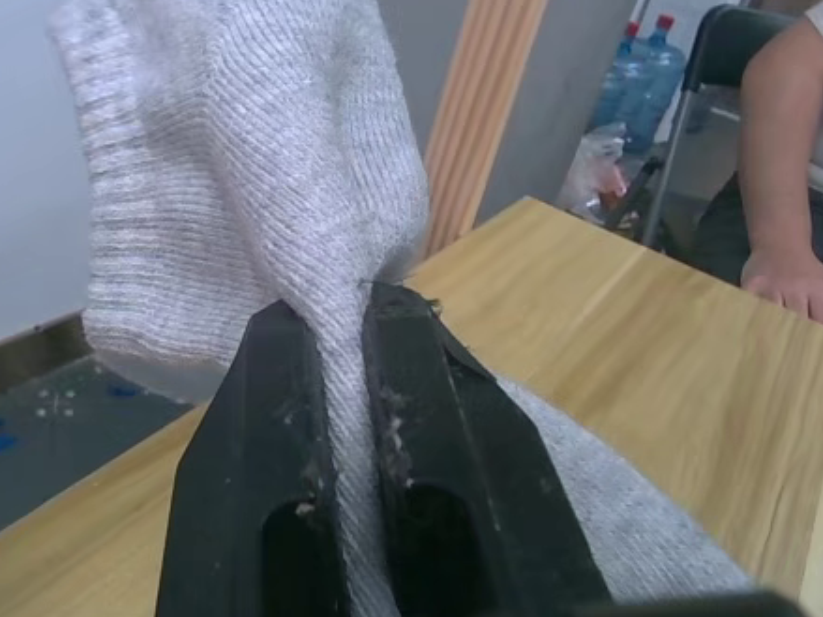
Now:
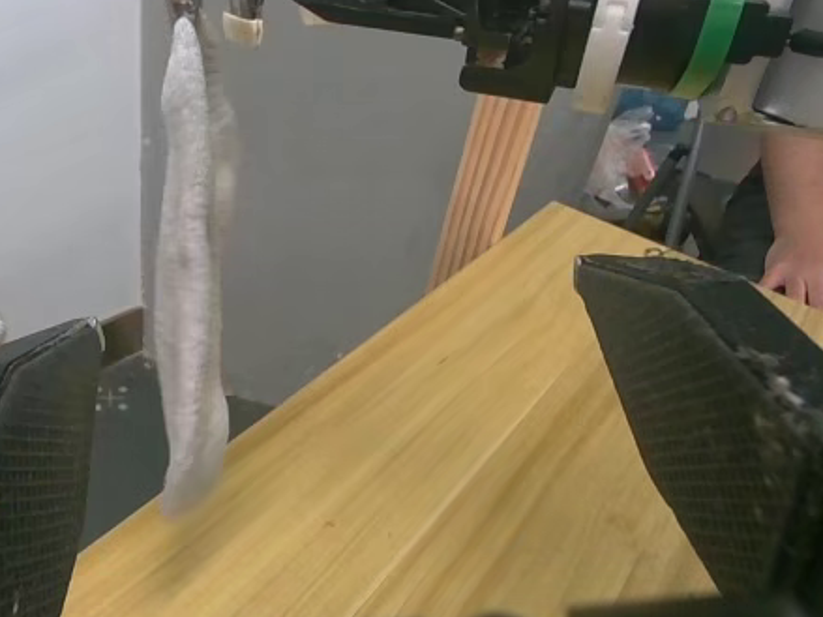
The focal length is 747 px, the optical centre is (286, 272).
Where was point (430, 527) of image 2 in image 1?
hidden
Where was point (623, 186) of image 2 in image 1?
[594, 202]
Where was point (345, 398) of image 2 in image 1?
hidden
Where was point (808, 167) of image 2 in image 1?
[786, 178]
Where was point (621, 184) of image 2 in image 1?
[592, 200]
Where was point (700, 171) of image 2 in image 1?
[672, 190]
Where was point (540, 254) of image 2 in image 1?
[512, 248]
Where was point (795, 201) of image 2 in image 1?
[772, 215]
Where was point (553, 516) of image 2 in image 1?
hidden
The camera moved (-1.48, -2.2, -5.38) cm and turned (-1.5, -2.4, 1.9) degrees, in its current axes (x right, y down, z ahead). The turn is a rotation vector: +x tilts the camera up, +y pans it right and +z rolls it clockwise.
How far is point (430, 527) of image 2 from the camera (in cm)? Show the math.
Match in image 1: hidden, so can't triangulate
Depth by eye ≈ 34.2 cm
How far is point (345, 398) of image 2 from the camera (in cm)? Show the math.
Match in image 1: hidden, so can't triangulate
Depth by eye ≈ 40.0 cm
